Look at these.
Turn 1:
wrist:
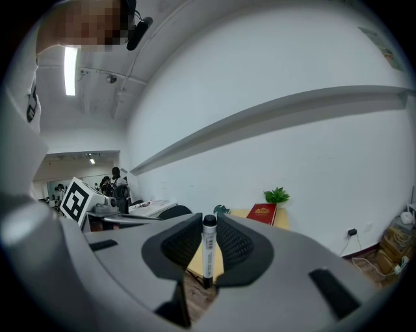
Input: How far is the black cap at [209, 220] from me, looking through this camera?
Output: The black cap at [209, 220] sits about 10.4 centimeters away.
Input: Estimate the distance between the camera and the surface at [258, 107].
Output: 55.5 centimeters, roughly.
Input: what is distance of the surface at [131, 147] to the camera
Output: The surface at [131, 147] sits about 208.6 centimeters away.
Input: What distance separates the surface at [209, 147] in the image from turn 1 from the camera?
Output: 96.7 centimeters, roughly.
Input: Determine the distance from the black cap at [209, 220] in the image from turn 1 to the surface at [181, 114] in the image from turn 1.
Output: Looks like 106.3 centimeters.
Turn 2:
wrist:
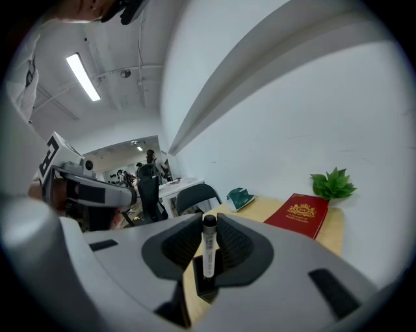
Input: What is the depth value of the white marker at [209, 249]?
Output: 10.5 centimeters.
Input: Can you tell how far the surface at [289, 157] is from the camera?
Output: It's about 37.9 centimeters away.
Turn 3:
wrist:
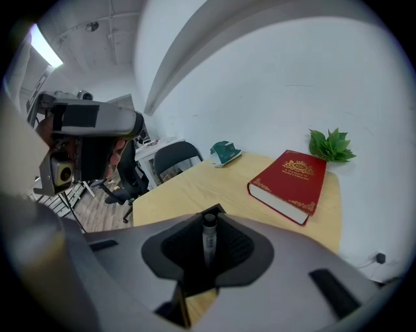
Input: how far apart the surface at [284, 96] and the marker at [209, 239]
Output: Close to 49.6 centimeters.
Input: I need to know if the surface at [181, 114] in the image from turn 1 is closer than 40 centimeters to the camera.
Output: nope
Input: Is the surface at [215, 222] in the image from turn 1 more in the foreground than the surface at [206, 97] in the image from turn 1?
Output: yep
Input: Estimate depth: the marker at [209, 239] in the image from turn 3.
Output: I'd say 10.2 centimeters.
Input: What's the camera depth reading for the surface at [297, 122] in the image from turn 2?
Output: I'd estimate 30.8 centimeters.
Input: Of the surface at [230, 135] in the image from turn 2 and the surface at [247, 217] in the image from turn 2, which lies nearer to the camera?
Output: The surface at [247, 217] in the image from turn 2 sits closer.
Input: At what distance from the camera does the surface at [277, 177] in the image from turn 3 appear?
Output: The camera is 25.3 centimeters from the surface at [277, 177] in the image from turn 3.
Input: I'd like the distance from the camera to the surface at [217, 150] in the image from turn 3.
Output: Its depth is about 45.0 centimeters.
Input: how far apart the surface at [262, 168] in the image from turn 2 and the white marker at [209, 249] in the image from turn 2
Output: About 53.0 centimeters, straight-line.
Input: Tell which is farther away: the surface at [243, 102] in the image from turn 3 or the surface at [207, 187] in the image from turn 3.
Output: The surface at [243, 102] in the image from turn 3 is deeper.
